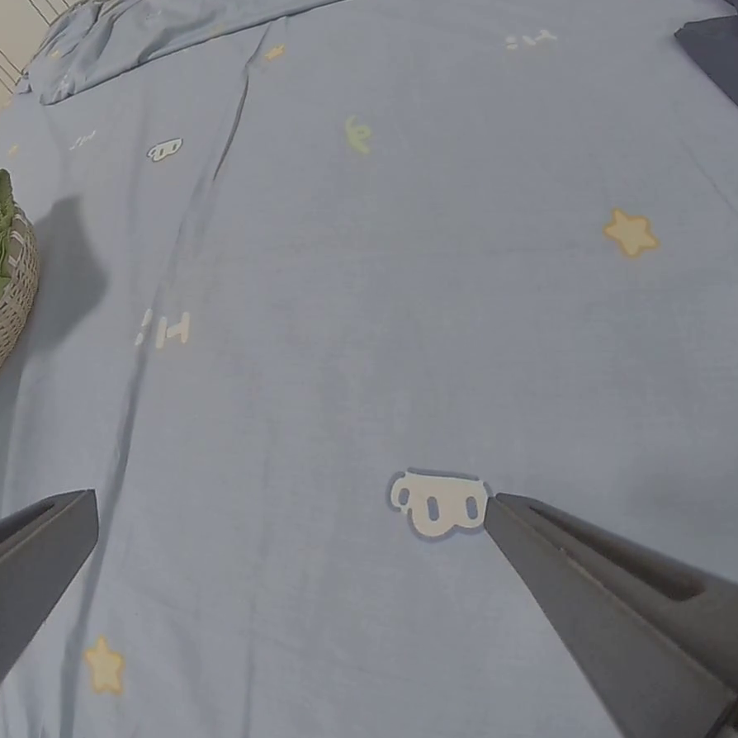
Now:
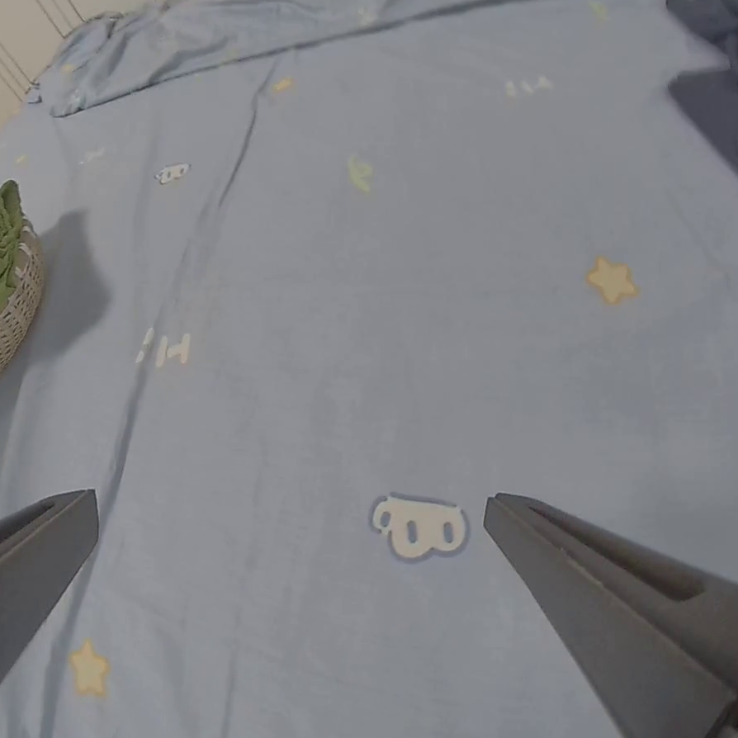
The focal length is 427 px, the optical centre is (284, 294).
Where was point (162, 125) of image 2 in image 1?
[153, 104]
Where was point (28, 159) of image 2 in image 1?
[20, 149]
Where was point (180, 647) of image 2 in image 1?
[194, 639]
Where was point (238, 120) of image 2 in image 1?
[230, 92]
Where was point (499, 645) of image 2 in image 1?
[529, 626]
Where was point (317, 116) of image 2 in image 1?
[311, 82]
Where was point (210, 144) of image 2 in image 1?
[202, 118]
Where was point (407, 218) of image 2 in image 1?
[411, 179]
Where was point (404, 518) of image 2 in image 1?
[423, 495]
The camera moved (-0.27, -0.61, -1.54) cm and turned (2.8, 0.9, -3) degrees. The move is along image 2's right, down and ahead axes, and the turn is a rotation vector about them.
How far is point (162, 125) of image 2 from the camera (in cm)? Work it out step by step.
Match in image 1: (153, 104)
Lens distortion: too large to triangulate
Depth by eye ~ 59.2 cm
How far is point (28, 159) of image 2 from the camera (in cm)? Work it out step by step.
Match in image 1: (20, 149)
Lens distortion: too large to triangulate
Depth by eye ~ 75.4 cm
